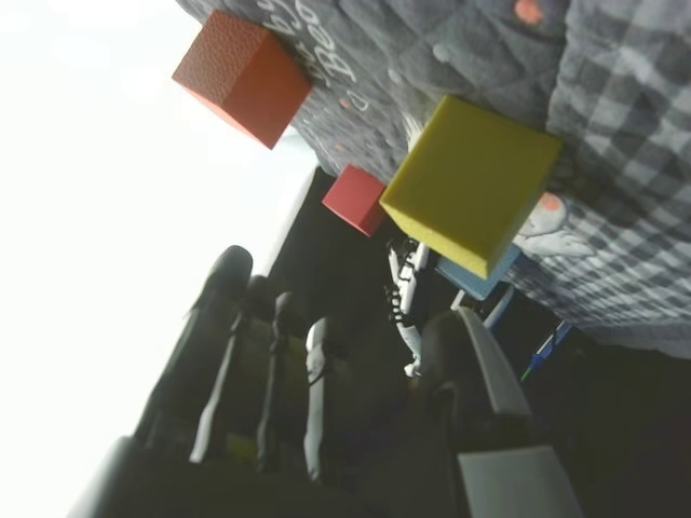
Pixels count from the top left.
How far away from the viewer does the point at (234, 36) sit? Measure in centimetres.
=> about 20.0 cm
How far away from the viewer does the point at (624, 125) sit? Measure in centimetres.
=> about 10.2 cm
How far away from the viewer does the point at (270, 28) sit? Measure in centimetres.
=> about 19.0 cm
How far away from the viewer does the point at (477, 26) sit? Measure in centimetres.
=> about 9.9 cm
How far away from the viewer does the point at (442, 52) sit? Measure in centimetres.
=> about 11.9 cm
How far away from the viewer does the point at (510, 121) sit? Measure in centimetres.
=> about 13.3 cm
